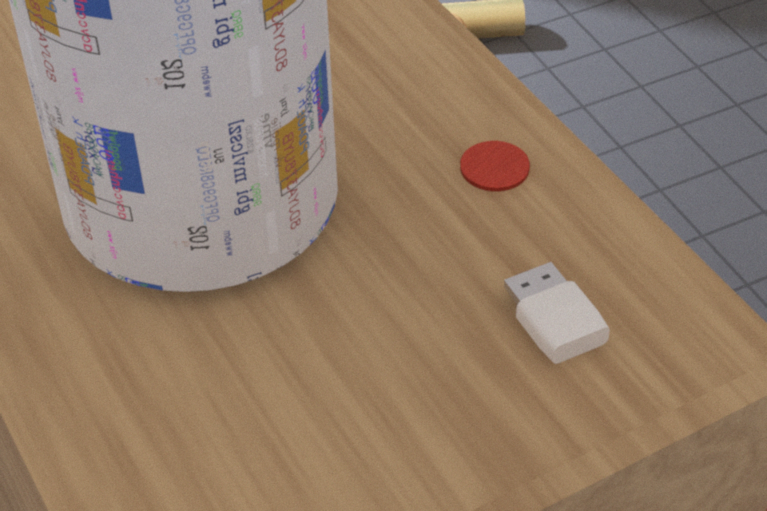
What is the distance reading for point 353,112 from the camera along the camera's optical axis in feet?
1.426

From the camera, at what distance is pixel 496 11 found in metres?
1.078

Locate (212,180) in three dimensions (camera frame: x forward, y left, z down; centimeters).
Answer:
(35.1, 4.1, -1.8)

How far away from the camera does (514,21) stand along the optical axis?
1.078 m

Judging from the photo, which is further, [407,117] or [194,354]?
[407,117]

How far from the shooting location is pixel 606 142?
101.1 cm

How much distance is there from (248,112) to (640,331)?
0.114 m

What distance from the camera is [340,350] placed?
37.0 cm

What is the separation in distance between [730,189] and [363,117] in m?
0.592

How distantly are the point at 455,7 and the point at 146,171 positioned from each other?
757 millimetres

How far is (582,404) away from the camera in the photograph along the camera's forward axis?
0.357 m

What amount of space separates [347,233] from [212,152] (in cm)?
6.5

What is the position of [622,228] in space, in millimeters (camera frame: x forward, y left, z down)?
(398, -65, -7)

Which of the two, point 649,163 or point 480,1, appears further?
point 480,1

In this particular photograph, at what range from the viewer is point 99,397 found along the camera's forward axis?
36.1 cm

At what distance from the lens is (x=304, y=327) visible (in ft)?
1.233

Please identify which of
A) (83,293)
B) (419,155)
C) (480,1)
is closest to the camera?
(83,293)
